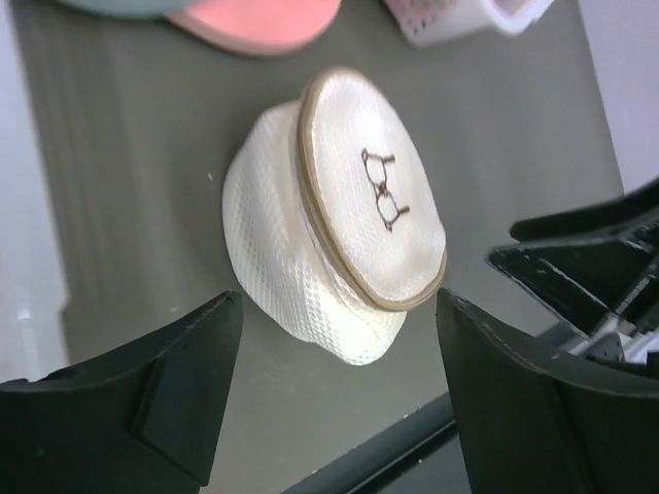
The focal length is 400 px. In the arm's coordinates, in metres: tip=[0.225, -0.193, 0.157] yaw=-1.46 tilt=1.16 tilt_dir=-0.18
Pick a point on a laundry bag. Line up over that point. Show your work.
Laundry bag: at (335, 236)
Spot straight below the gripper: (220, 312)
Offset right in the picture ≈ 0.028 m
Offset up in the picture ≈ 0.036 m
Picture right, in the arm's axes = (cos(yaw), sin(yaw)) = (cos(-1.46), sin(-1.46)) = (0.111, -0.994)
Picture up, in the arm's axes = (-sin(yaw), cos(yaw)) = (0.994, 0.111)
Move = offset right × picture right + offset up × picture up = 0.028 × (0.111, -0.994) + 0.036 × (0.994, 0.111) = (0.039, -0.024) m
New position = tip + move = (0.225, -0.193) + (0.039, -0.024) = (0.264, -0.217) m
Distance to move = √(0.039² + (-0.024)²) = 0.046 m
Already lined up (within 0.02 m)? 0.046 ≥ 0.02, so no
